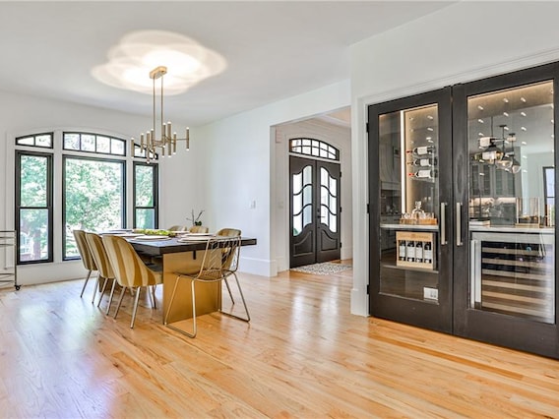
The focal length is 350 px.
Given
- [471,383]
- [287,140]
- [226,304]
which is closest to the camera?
[471,383]

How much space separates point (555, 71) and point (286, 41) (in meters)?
2.25

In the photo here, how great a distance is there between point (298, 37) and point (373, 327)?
285 cm

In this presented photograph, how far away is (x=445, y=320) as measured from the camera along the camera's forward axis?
3.02 metres

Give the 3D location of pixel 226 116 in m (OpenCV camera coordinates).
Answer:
(-0.97, -1.70, 6.45)

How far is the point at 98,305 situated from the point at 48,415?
2273 millimetres

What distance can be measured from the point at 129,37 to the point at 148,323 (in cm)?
274

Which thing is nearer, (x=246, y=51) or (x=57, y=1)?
(x=57, y=1)

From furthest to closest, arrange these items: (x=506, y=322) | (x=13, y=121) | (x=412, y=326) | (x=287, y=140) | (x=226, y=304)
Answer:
(x=287, y=140), (x=13, y=121), (x=226, y=304), (x=412, y=326), (x=506, y=322)

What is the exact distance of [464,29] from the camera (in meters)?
2.93

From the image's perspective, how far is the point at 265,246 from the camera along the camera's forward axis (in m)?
5.85

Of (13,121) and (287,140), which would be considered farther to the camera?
(287,140)

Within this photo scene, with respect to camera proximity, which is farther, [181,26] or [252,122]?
[252,122]

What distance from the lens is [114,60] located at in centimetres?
387

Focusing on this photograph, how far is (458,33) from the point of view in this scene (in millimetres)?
2964

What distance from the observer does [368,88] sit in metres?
3.51

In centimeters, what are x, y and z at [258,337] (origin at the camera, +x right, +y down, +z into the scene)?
(-18, 107, 294)

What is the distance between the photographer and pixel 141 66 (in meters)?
4.02

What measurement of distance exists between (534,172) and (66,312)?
4422mm

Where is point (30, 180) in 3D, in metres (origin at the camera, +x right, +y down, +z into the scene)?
(-3.69, -0.43, 5.11)

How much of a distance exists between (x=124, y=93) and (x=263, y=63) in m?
2.23

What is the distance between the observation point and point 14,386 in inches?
81.3

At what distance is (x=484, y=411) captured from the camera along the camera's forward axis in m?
1.88
